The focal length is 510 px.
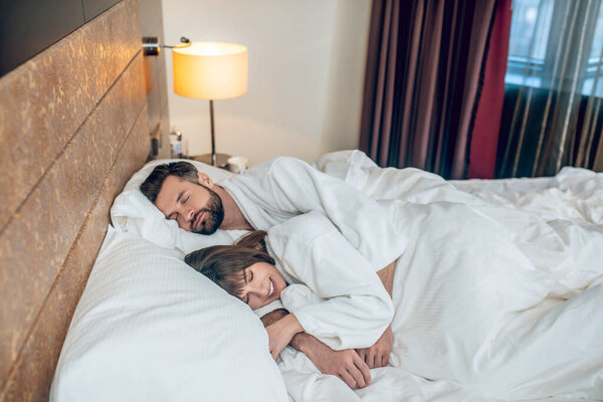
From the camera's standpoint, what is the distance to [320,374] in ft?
3.74

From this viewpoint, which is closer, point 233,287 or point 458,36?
point 233,287

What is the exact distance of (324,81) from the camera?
301 cm

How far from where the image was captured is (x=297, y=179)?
4.89 ft

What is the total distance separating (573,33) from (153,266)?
6.78ft

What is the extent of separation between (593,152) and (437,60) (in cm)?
83

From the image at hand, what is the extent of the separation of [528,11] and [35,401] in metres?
2.40

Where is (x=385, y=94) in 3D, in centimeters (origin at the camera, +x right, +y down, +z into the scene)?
(46, -59, 281)

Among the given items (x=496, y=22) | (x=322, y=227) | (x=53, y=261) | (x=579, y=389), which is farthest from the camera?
(x=496, y=22)

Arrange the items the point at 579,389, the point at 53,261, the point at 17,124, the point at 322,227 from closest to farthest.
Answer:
the point at 17,124
the point at 53,261
the point at 579,389
the point at 322,227

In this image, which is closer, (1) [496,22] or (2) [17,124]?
(2) [17,124]

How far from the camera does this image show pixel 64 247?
90 centimetres

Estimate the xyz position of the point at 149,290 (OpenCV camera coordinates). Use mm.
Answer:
(-289, 171, 967)

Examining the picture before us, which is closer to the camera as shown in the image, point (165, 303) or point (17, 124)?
point (17, 124)

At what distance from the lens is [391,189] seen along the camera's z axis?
1779 mm

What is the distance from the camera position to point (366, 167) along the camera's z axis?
6.47 feet

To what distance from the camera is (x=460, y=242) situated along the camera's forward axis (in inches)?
50.5

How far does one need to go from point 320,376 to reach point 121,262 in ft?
1.63

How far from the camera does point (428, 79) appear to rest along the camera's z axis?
2.58 m

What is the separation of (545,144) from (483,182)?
590 mm

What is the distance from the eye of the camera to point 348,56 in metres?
2.94

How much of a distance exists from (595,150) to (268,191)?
1.60 metres

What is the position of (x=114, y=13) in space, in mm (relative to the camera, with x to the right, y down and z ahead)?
(-478, -478, 1300)
